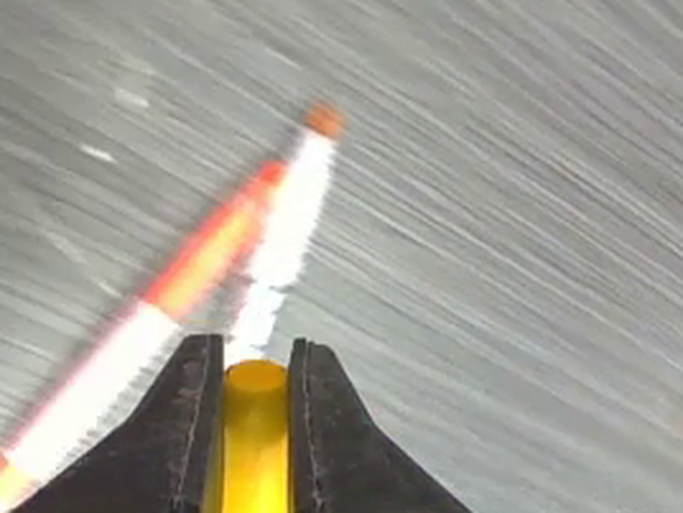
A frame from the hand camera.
For this photo, is the point at (518, 243) or the point at (16, 228) closer to the camera? Use a full sentence. Measured from the camera, the closer of the point at (518, 243) and the point at (16, 228) is the point at (16, 228).
For this photo, is the point at (569, 384) or the point at (330, 220) closer to the camera? Use a full sentence. Measured from the camera, the closer of the point at (569, 384) and the point at (330, 220) is the point at (330, 220).
For this photo, is the point at (335, 304) or the point at (681, 455) closer to the camera? Use a full sentence. Measured from the camera, the closer of the point at (335, 304) and the point at (681, 455) is the point at (335, 304).
Depth of the point at (533, 417) from the viewer? Use a full sentence. Looking through the camera, the point at (533, 417) is about 28.5cm away.
What is the distance between the point at (335, 304) and the point at (533, 417), measured point to point? Use a full sentence. A straight line from the point at (335, 304) to the point at (533, 417) would be 7.1cm long.
